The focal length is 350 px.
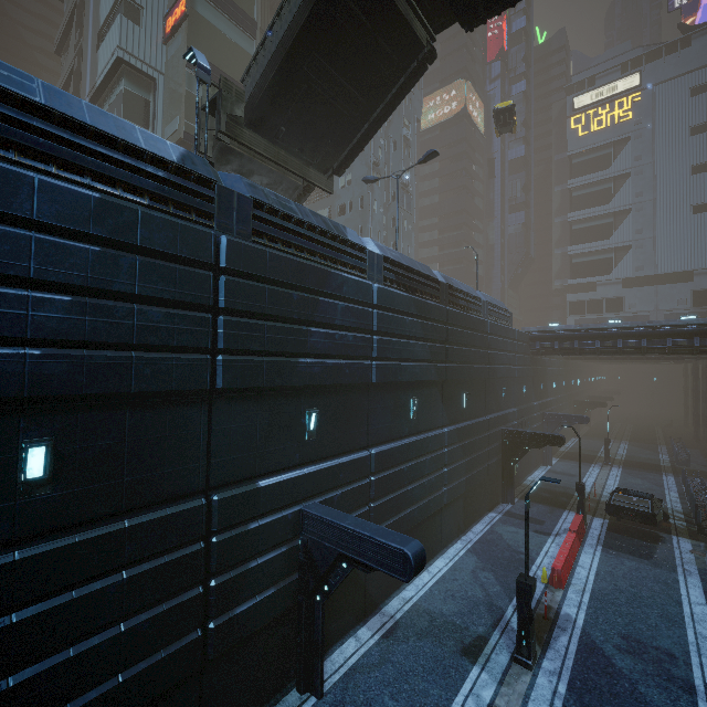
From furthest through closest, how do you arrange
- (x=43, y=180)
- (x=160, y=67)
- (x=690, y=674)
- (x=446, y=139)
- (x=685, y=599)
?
(x=446, y=139) → (x=160, y=67) → (x=685, y=599) → (x=690, y=674) → (x=43, y=180)

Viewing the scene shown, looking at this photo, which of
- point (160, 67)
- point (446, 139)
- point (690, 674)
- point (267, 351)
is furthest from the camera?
point (446, 139)

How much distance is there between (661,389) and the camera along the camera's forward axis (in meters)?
79.7

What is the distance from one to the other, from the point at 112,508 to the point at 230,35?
1368 inches

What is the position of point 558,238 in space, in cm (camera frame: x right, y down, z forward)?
(3866, -2178, 6669)

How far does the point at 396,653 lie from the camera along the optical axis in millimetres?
11016

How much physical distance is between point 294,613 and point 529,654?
709 cm

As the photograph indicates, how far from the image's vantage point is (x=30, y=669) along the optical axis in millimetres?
5605

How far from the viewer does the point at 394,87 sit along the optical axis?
13570mm

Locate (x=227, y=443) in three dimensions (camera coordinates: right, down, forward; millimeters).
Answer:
(-3016, 2147, 8430)

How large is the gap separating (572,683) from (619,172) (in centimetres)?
7317

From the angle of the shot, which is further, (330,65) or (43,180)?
(330,65)

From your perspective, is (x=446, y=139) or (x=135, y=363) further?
(x=446, y=139)

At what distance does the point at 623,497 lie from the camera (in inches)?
778

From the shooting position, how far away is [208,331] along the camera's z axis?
7.87m

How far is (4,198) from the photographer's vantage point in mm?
5387

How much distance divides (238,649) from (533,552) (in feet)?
47.9

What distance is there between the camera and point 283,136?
531 inches

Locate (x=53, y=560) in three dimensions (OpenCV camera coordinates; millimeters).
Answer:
(-4912, 3392, 5789)

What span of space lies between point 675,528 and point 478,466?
1145 cm

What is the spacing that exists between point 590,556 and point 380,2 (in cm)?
2398

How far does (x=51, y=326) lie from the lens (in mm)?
5793
